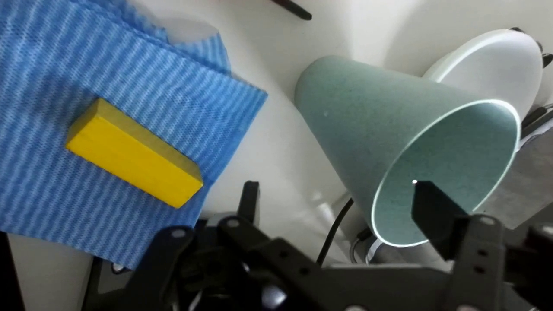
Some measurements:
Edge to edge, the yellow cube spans 3.5 cm.
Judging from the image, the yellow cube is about 8.4 cm long.
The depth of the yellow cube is 19.4 cm.
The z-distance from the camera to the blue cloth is 20.7 cm.
